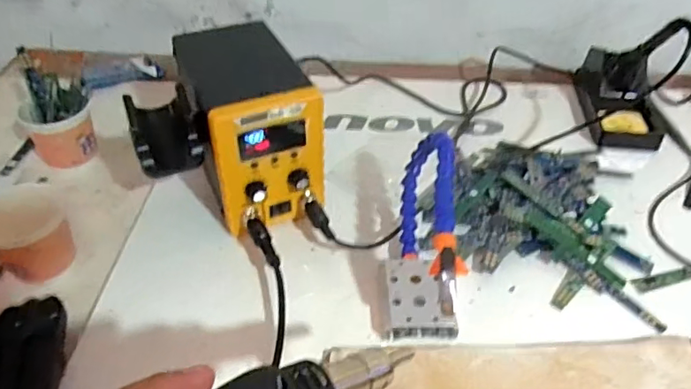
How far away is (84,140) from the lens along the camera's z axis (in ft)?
1.903

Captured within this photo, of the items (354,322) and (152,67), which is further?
(152,67)

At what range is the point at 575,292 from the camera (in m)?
0.469

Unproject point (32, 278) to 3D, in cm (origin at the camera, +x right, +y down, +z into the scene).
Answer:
(-26.5, 7.2, 46.2)

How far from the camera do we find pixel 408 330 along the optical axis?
0.425m

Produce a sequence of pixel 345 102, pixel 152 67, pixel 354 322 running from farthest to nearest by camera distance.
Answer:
pixel 152 67, pixel 345 102, pixel 354 322

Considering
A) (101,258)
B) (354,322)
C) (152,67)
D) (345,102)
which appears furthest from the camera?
(152,67)

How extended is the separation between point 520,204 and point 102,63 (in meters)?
0.603

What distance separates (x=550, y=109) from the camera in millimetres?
675

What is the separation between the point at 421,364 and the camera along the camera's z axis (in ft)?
1.324

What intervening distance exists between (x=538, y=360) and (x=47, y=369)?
36.3cm

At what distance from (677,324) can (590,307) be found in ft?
0.225

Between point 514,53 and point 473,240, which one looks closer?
point 473,240

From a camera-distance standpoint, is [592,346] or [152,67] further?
[152,67]

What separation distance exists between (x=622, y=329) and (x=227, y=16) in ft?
2.048

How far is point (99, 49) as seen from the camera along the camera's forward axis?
80.7cm

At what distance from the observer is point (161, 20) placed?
0.780 meters

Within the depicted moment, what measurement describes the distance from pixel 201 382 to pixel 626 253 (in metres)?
0.418

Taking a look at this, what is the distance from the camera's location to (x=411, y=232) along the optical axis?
0.489m

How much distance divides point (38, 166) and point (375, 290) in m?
0.399

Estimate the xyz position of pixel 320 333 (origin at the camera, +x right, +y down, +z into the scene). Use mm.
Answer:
(-20, 111, 437)

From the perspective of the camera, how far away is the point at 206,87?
0.554 meters

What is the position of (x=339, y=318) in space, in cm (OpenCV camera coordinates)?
(-0.5, 10.2, 44.9)
